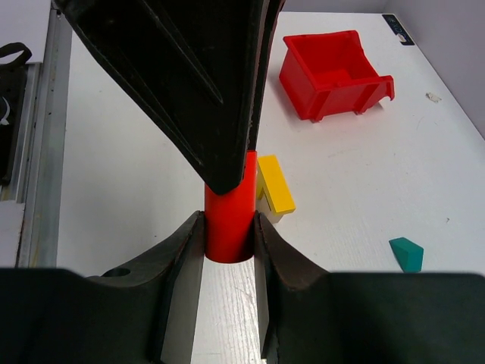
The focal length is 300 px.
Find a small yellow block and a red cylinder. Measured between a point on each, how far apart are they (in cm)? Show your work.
Small yellow block: at (271, 186), depth ~ 34.7 cm
Red cylinder: at (229, 211), depth ~ 13.0 cm
Difference in the image plane ~ 4.1 cm
Depth difference = 34.7 - 13.0 = 21.7 cm
Total distance = sqrt(difference in the image plane**2 + depth difference**2) = sqrt(4.1**2 + 21.7**2) = 22.1 cm
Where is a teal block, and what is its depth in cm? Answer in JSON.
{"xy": [408, 253], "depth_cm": 37.8}
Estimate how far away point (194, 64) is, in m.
0.100
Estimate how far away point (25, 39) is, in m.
0.478
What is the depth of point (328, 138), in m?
0.480
